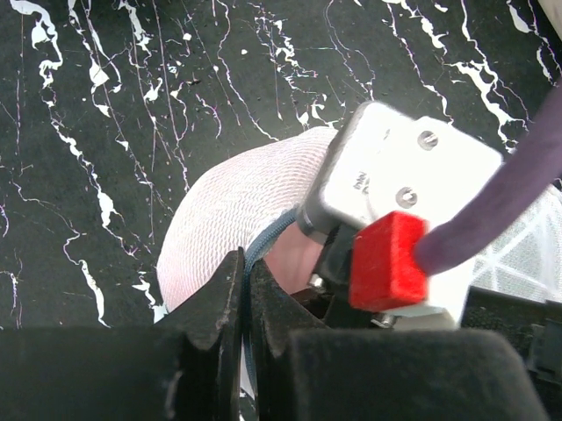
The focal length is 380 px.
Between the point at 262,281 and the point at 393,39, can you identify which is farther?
the point at 393,39

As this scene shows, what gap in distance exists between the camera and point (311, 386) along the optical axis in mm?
31

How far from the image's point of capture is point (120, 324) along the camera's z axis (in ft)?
0.946

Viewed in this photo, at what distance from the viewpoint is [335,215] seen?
0.319ft

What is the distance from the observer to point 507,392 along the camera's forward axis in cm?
3.3

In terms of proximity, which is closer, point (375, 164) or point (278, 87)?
point (375, 164)

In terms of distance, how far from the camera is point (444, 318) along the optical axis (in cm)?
9.1

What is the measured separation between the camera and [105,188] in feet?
0.965

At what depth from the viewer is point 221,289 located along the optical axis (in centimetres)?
10.0

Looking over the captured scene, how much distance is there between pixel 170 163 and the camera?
0.299m

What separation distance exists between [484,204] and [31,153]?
0.331 metres

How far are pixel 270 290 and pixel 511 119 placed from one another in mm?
303

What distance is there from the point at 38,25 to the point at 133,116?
4.45 inches

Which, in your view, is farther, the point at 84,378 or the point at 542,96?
the point at 542,96

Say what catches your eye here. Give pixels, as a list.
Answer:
- laundry bag [228, 197]

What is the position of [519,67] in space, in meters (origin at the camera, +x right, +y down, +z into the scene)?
(0.192, -0.116, 0.322)

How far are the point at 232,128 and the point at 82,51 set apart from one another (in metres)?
0.140

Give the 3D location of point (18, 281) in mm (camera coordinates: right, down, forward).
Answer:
(-210, 57, 285)
